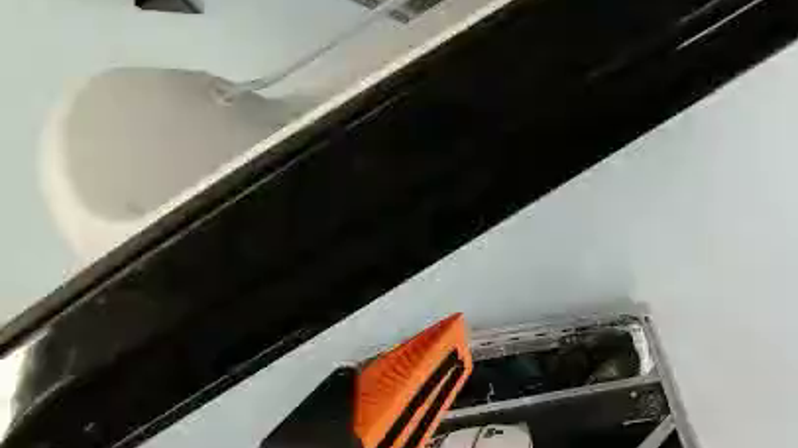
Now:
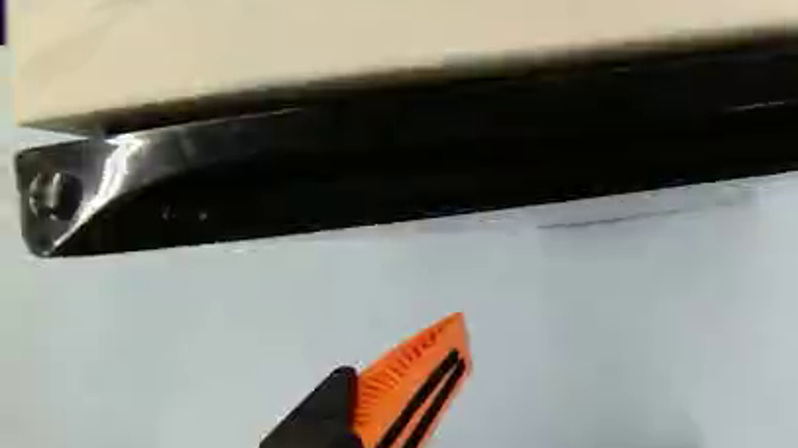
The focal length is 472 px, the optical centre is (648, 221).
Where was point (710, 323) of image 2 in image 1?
[642, 168]
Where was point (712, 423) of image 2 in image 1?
[642, 266]
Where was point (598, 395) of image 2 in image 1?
[527, 240]
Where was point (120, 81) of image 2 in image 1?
out of view
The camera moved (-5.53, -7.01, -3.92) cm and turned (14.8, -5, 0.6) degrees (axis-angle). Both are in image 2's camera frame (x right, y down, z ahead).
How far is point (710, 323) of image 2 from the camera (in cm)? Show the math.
Same point in image 1: (642, 168)
Lens distortion: small
Corrected for the turn = (642, 168) rotated by (-14.8, 5, -0.6) degrees = (684, 291)
Parallax in y = 291 - 323 = -32 px
Pixels from centre = 291 - 221 = 70 px
Depth = (focal length · move down - pixels from centre · move ahead) / parallax = (472 · (-7.01) - 70 · (-3.92)) / (-32) = (-3308.72 - (-274.4)) / (-32) = -3034.32 / (-32) = 94.8 cm
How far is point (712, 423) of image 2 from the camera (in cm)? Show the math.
Same point in image 1: (642, 266)
Lens distortion: small
Corrected for the turn = (642, 266) rotated by (-14.8, 5, -0.6) degrees = (686, 395)
Parallax in y = 395 - 423 = -28 px
Pixels from centre = 395 - 221 = 174 px
Depth = (focal length · move down - pixels from centre · move ahead) / parallax = (472 · (-7.01) - 174 · (-3.92)) / (-28) = (-3308.72 - (-682.08)) / (-28) = -2626.64 / (-28) = 93.8 cm
